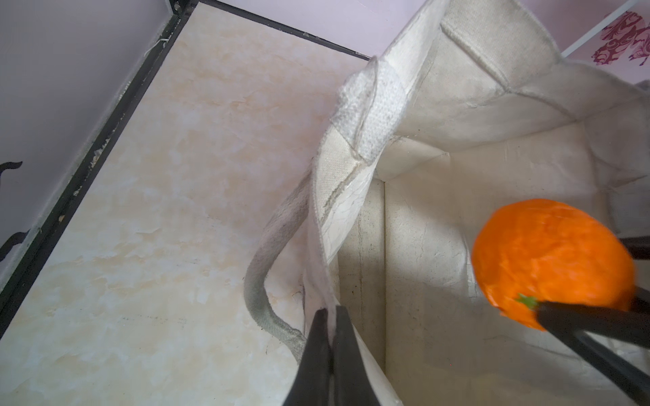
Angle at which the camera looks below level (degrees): 66
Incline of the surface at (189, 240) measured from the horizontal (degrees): 0
